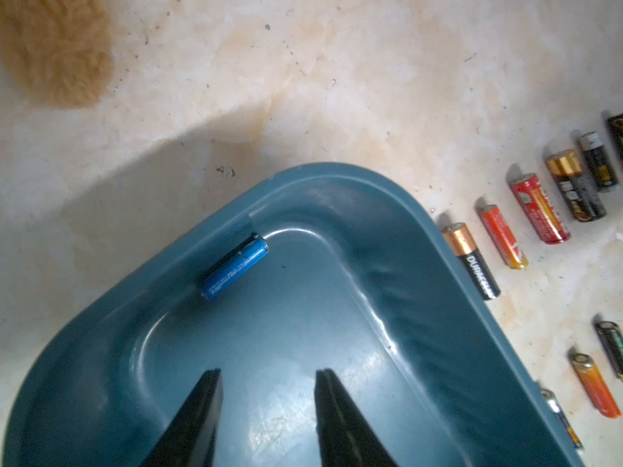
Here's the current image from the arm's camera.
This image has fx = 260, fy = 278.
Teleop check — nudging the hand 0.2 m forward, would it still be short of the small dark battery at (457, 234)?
no
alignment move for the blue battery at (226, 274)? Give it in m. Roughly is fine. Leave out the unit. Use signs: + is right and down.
[-0.03, -0.01]
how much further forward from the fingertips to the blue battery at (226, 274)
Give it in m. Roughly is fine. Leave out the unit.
0.05
